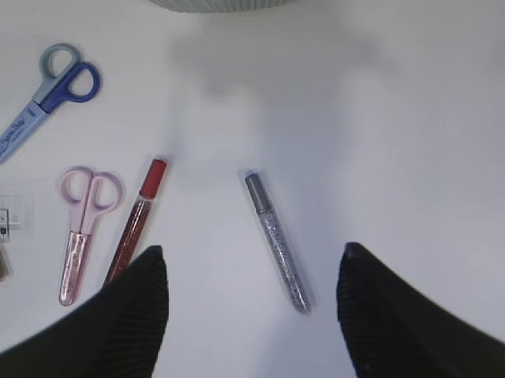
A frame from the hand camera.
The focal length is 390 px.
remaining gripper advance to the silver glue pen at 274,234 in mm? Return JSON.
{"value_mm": 177}
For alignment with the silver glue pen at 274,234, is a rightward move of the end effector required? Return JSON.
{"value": true}
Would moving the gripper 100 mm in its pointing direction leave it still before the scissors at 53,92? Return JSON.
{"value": true}
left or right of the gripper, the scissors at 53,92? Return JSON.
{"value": "left"}
